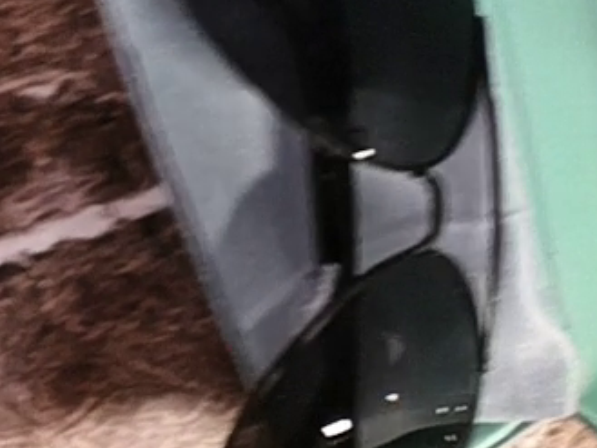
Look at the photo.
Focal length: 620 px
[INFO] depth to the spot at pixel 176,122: 0.10 m
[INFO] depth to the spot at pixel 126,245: 0.12 m
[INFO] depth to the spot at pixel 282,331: 0.11 m
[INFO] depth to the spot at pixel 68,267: 0.11 m
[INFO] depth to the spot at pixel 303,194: 0.11 m
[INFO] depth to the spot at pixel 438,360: 0.11 m
